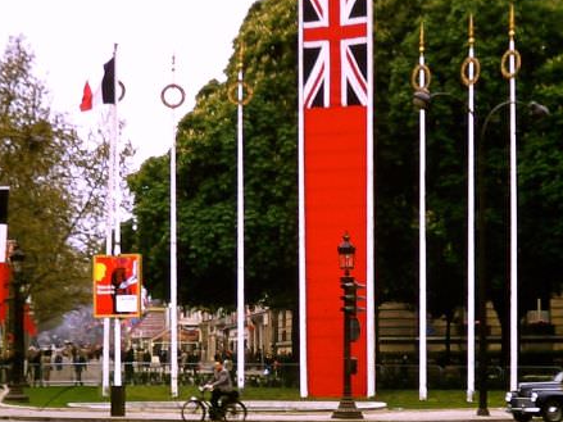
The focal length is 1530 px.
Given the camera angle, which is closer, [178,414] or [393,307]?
[178,414]

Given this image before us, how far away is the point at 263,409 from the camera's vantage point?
4343cm

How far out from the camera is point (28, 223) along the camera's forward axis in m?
66.8

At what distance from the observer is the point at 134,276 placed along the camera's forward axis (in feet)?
144

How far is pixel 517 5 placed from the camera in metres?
55.3

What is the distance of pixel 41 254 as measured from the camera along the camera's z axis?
6763cm

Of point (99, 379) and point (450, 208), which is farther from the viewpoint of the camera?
point (99, 379)

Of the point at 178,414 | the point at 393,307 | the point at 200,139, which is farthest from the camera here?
the point at 393,307

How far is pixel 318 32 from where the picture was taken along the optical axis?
4794 centimetres

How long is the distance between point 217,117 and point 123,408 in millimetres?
21859

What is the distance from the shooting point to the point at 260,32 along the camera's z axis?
60.5 metres

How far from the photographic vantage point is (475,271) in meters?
53.9

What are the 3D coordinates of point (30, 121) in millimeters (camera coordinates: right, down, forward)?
(-11212, -4005, 68029)

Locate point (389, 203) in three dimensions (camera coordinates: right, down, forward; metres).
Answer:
(4.08, -0.29, 58.05)

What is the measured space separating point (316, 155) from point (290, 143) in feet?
28.6

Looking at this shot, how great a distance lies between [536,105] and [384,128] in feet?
51.3

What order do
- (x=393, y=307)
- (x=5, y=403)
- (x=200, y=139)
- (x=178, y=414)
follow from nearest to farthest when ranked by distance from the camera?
(x=178, y=414) < (x=5, y=403) < (x=200, y=139) < (x=393, y=307)

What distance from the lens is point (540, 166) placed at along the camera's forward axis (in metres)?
52.9

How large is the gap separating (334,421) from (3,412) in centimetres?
1114

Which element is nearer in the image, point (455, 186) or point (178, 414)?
point (178, 414)

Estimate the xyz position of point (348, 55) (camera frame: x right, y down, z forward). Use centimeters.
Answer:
(208, -485, 4788)

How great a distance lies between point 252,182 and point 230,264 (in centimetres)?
334

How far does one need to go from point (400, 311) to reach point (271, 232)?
1730 centimetres
